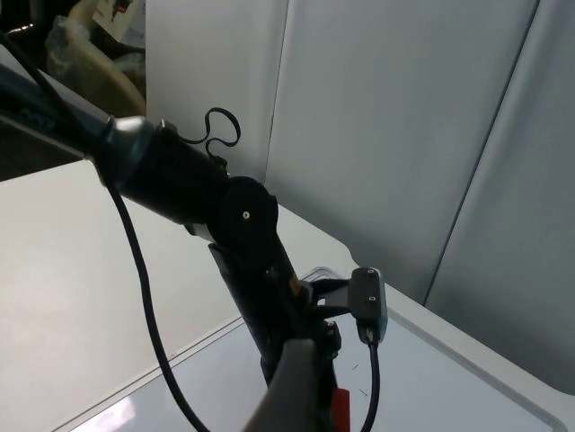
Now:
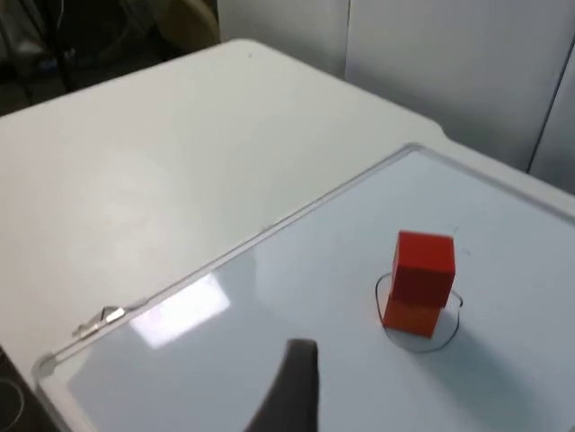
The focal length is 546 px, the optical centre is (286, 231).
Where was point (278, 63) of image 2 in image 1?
hidden
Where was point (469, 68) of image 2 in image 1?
[376, 199]
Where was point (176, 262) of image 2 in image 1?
[71, 392]
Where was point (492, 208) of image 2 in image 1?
[392, 340]
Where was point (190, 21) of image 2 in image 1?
[120, 104]
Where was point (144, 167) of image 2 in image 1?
[49, 278]
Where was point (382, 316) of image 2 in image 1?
out of view
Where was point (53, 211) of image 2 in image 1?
out of view
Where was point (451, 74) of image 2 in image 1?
[360, 201]
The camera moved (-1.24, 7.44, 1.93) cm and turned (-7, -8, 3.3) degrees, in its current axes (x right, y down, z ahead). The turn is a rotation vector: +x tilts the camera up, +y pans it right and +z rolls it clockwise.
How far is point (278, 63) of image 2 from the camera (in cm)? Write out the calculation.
In image 1: hidden, so can't triangulate
Depth ≈ 104.2 cm
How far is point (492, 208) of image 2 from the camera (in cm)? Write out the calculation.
In image 1: (392, 340)
Lens distortion: small
Corrected for the turn = (392, 340) rotated by (7, 8, -3.3) degrees = (476, 266)
Parallax in y = 266 - 208 = 58 px
Pixels from centre = 266 - 231 = 35 px
Depth = (focal length · move down - pixels from centre · move ahead) / parallax = (546 · 7.44 - 35 · 1.93) / 58 = (4062.24 - 67.55) / 58 = 3994.69 / 58 = 68.9 cm
